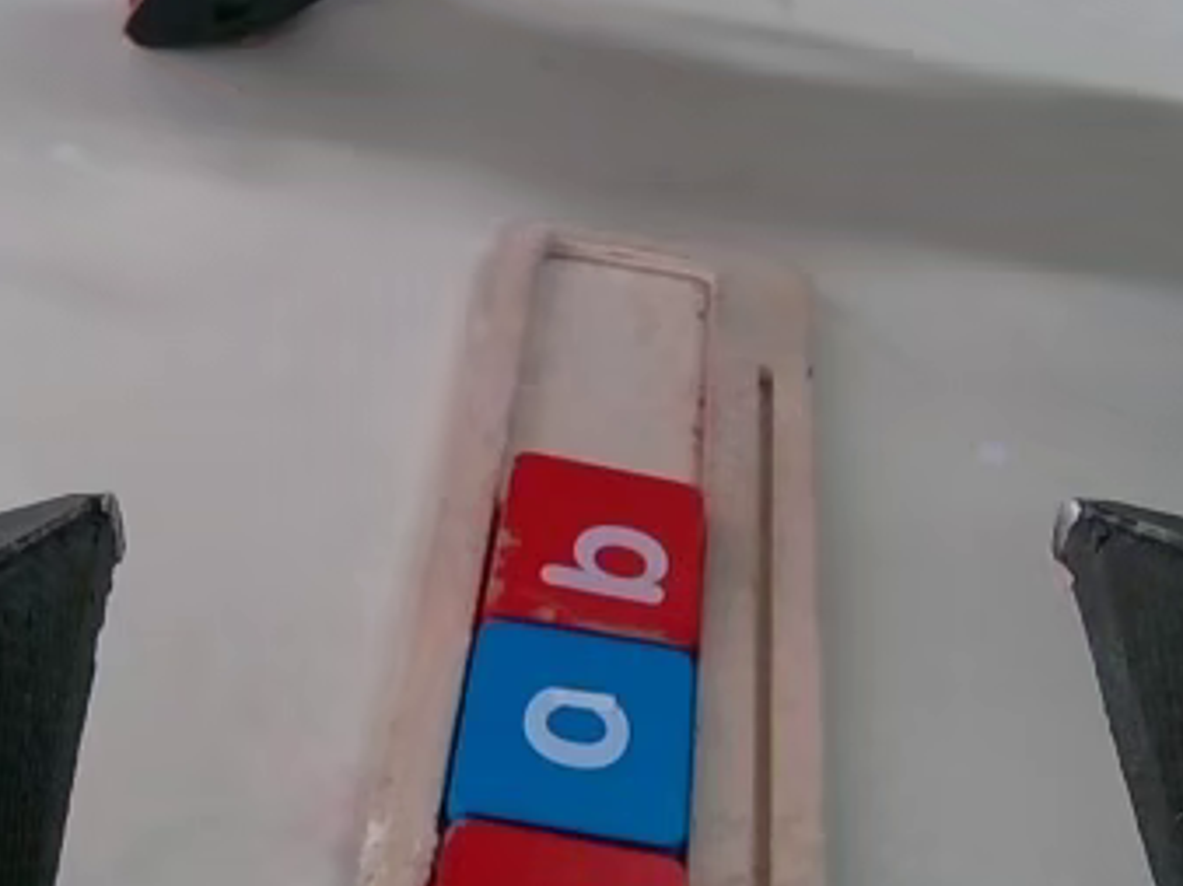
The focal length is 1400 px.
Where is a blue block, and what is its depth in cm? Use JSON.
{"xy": [579, 719], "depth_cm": 18.9}
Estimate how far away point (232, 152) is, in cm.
27.6
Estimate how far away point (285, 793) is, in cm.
18.5
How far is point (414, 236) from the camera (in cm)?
26.6
